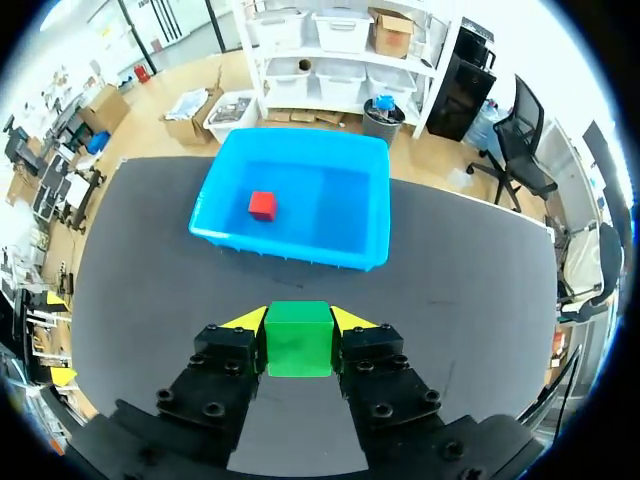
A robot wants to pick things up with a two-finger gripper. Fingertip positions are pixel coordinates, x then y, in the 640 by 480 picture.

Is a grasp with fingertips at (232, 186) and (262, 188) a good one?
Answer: No

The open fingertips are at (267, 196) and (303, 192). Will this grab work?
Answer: No

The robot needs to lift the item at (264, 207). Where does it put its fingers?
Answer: [[251, 233], [279, 190]]

